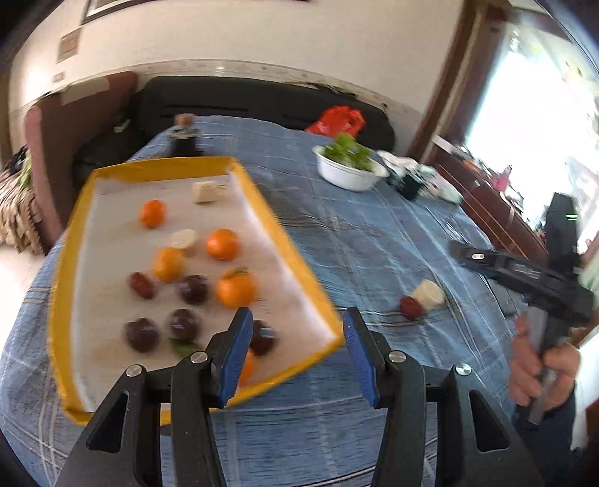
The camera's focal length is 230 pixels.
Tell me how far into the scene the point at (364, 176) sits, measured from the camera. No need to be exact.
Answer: About 39 cm from the camera.
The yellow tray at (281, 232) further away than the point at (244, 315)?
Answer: yes
